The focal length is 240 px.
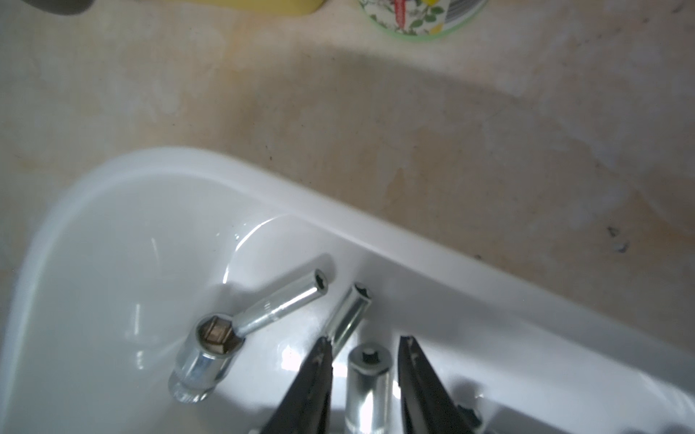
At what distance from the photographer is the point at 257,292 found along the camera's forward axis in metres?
0.119

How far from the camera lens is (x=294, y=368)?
0.119m

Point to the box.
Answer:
(338,225)

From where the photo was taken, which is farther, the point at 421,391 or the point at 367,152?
the point at 367,152

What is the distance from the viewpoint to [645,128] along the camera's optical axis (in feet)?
0.308

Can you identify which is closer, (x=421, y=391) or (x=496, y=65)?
(x=421, y=391)

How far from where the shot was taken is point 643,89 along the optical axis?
9.3 cm

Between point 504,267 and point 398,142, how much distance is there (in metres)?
0.068

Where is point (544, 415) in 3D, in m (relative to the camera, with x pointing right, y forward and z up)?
(0.079, 0.102, -0.080)

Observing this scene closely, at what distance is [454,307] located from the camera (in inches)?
4.13

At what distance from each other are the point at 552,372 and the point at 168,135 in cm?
20.4

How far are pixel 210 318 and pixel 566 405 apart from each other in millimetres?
158

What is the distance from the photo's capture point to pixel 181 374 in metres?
0.104

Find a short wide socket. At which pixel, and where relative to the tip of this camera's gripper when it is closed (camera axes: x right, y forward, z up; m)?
[205,357], offset (-0.065, 0.008, -0.007)

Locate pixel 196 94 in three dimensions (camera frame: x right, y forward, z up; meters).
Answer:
(-0.080, 0.121, 0.055)

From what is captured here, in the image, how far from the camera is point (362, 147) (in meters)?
0.110

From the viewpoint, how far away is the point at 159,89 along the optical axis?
0.125 meters

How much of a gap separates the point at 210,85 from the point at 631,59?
0.180 m

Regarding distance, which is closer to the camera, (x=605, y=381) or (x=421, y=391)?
(x=421, y=391)
